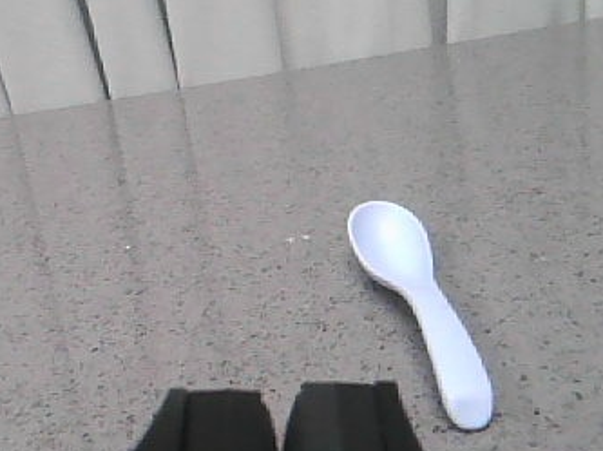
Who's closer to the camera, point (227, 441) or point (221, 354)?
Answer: Point (227, 441).
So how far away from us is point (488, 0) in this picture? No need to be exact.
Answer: 0.77 m.
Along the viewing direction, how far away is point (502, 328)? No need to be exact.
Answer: 0.36 m.
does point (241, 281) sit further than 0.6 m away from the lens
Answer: No.
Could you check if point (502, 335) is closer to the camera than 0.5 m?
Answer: Yes.
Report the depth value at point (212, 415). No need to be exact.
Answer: 0.10 m.
